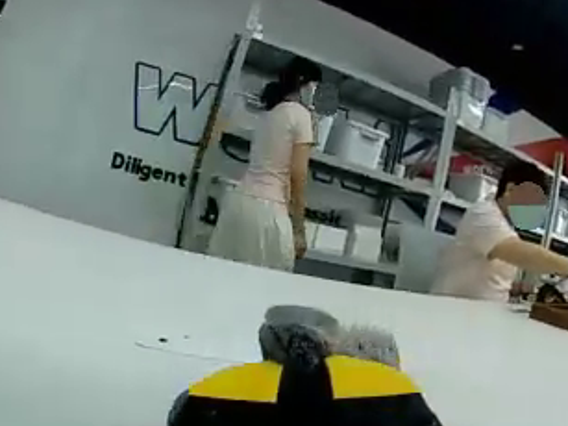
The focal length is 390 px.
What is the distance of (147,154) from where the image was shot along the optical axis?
7.903 ft

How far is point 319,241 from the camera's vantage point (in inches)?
88.44

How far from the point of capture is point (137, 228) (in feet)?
7.911

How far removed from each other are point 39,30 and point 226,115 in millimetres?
1478

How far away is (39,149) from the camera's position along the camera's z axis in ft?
6.973

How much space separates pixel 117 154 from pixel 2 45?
45.81 inches

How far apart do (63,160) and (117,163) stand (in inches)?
14.31

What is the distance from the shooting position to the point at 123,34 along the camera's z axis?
7.469ft

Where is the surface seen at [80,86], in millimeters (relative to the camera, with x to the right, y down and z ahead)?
(-1330, -798, 2201)

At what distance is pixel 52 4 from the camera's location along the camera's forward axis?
2.046m

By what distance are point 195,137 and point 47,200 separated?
3.525 feet

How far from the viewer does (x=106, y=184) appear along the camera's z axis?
2317 mm

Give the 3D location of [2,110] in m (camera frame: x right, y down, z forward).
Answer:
(-1.833, -0.627, 1.996)

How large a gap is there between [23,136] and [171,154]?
1022mm

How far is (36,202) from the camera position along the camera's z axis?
2.134 meters

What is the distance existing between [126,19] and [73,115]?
74.5cm

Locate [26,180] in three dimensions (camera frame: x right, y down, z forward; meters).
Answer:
(-1.640, -0.179, 2.102)

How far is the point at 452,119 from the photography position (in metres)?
2.113
